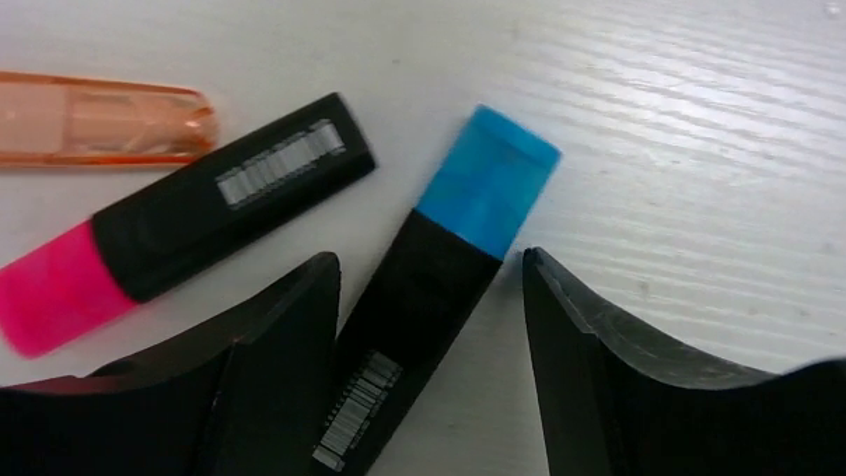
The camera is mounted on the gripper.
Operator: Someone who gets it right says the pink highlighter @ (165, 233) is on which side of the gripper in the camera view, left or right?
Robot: left
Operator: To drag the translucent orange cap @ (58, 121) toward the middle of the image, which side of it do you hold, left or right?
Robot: right
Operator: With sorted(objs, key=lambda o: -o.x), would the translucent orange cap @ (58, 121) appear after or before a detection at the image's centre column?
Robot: after
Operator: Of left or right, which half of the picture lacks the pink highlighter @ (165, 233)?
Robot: right
